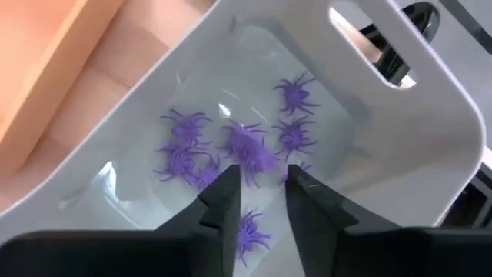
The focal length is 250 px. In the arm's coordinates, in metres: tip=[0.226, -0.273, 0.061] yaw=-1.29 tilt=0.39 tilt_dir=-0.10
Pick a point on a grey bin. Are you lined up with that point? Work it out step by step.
Grey bin: at (430, 146)
Spot straight below the gripper: (246, 166)
Offset right in the image ~ 0.090 m
Offset up in the image ~ 0.015 m
Image right, in the arm's axes = (cos(yaw), sin(yaw)) = (cos(-1.29), sin(-1.29)) = (0.277, -0.961)
Image up, in the arm's axes = (-sin(yaw), cos(yaw)) = (0.961, 0.277)
Move = offset right * image right + offset up * image up = 0.090 * (0.277, -0.961) + 0.015 * (0.961, 0.277) = (0.039, -0.082) m
New position = tip + move = (0.226, -0.273) + (0.039, -0.082) = (0.265, -0.355) m
Distance to move = sqrt(0.039**2 + (-0.082)**2) = 0.091 m
Lined up (within 0.02 m)? 0.091 >= 0.02, so no
